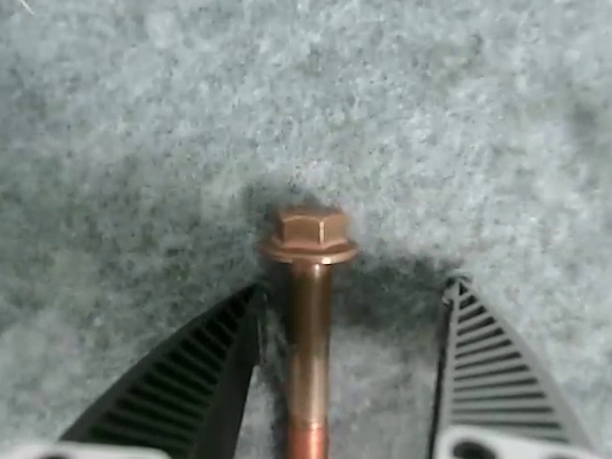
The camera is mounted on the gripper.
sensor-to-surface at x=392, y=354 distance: 12.1 cm.
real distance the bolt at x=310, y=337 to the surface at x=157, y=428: 3.8 cm.
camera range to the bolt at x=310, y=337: 11.1 cm.
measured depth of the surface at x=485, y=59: 11.6 cm.
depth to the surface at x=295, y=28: 11.1 cm.
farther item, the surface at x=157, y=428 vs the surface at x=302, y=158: The surface at x=302, y=158.
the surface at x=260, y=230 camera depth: 11.5 cm.
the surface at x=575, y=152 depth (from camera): 11.9 cm.
